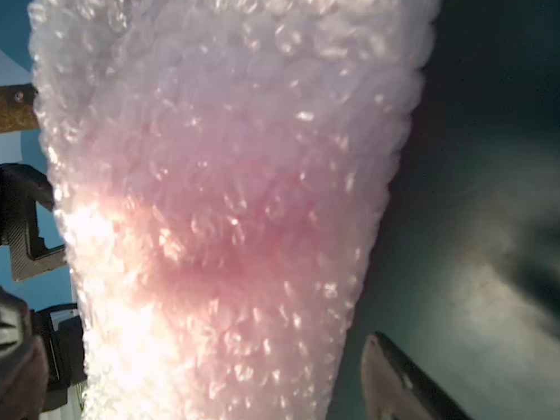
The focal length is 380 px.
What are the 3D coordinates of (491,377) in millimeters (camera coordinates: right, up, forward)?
(56, -42, 129)

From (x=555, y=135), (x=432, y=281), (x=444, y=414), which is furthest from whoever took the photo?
(x=432, y=281)

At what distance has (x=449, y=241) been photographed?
12.7 cm

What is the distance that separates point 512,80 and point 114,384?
141mm

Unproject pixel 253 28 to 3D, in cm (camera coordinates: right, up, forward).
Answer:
(-0.6, 3.8, 8.2)

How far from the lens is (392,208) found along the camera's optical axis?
0.451ft

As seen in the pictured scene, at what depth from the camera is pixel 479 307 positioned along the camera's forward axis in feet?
0.413

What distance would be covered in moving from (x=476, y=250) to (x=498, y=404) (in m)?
0.041

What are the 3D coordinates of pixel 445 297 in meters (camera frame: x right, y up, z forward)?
(0.047, -0.023, 0.133)

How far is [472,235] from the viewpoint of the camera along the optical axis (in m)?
0.122

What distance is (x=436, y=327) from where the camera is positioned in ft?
0.449

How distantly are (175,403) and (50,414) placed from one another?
1.245 ft

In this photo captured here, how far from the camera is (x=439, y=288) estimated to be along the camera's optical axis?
133 mm

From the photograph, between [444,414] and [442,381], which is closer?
[444,414]

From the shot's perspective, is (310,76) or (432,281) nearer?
(310,76)

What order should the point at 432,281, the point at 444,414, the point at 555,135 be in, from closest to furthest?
1. the point at 444,414
2. the point at 555,135
3. the point at 432,281

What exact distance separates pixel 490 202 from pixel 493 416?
0.058m

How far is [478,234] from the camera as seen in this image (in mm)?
121

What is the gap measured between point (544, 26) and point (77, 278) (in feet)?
0.462

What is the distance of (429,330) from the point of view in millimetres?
139

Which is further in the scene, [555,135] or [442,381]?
[442,381]

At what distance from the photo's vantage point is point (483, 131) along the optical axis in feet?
0.370

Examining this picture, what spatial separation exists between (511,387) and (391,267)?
0.130ft
